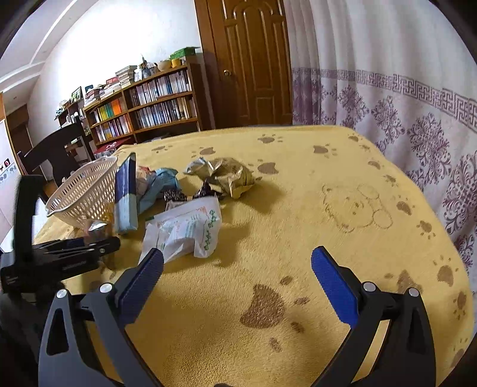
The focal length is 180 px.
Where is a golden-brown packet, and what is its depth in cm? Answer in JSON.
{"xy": [226, 172], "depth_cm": 25.4}
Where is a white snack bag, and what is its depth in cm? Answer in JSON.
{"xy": [186, 229], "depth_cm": 19.0}
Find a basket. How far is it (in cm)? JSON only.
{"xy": [85, 196], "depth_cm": 20.8}
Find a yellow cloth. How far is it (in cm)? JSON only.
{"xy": [249, 316], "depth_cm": 13.9}
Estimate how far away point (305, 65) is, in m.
0.980
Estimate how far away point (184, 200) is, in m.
0.266
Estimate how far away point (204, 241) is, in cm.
18.6
